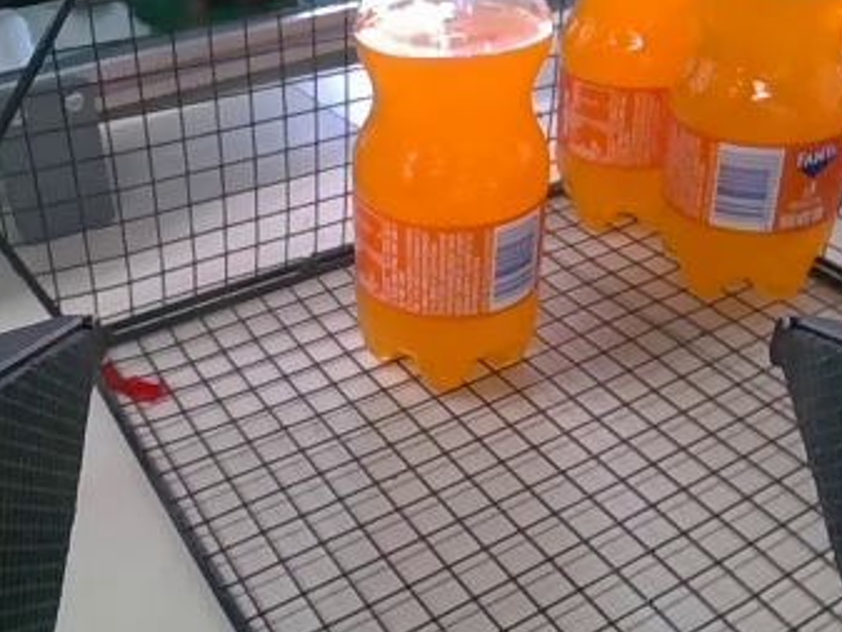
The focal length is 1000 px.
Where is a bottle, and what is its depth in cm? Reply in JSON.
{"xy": [448, 158], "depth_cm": 28.6}
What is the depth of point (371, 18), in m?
0.287
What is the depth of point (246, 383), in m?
0.342
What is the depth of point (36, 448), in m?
0.080
